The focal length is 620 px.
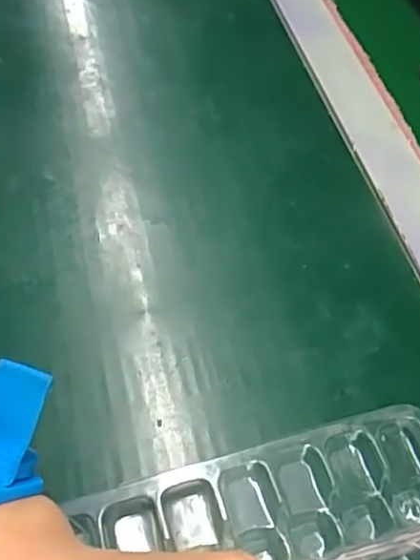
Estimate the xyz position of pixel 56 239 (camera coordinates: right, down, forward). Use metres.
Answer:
(-0.087, -0.023, 0.352)

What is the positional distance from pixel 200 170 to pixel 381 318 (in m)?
0.14

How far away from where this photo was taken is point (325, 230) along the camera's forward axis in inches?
14.56

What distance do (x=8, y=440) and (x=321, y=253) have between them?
0.693ft

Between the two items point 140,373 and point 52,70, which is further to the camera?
point 52,70

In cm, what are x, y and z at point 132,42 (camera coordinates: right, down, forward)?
(-5.8, -17.7, 45.7)

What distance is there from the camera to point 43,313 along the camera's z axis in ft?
1.07

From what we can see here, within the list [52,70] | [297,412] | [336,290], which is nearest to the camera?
[297,412]

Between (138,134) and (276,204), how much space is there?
0.337 ft

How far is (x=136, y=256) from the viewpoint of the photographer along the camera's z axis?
0.35m

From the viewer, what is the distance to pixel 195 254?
0.36 m

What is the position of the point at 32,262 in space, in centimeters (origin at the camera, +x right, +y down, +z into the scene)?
(-9.8, -1.0, 34.3)

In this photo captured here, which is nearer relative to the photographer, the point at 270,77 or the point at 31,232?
the point at 31,232

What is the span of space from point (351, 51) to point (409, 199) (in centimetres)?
15.3

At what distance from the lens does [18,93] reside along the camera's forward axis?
0.42 m

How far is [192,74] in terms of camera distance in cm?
44.0

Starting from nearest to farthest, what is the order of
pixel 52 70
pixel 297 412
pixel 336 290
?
pixel 297 412 < pixel 336 290 < pixel 52 70

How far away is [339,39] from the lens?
48.4 cm

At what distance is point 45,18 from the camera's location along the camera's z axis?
17.74 inches

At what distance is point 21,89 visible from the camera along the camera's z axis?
1.375ft

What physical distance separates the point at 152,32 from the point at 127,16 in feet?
0.10

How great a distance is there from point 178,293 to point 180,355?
3.7 centimetres

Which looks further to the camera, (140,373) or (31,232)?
(31,232)
